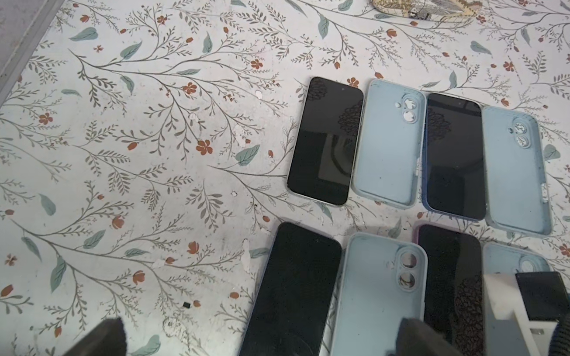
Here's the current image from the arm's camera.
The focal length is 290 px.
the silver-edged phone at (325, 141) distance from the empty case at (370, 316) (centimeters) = 18
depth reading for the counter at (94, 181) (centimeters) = 30
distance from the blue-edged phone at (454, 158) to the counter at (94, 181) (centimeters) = 41
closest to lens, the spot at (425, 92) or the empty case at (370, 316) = empty case at (370, 316)
